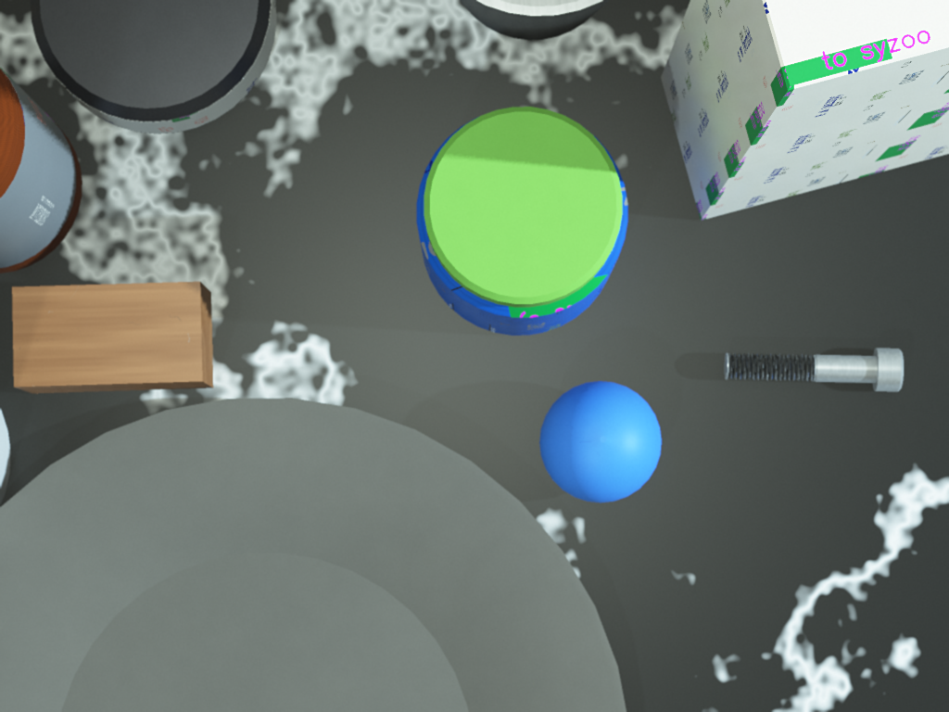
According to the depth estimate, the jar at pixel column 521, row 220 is 83.9 cm from the camera.
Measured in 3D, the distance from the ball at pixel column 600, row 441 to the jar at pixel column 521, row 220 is 9.3 cm.
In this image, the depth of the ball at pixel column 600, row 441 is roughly 88.8 cm.
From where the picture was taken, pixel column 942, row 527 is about 92.8 cm away.
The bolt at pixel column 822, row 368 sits 92.0 cm from the camera.
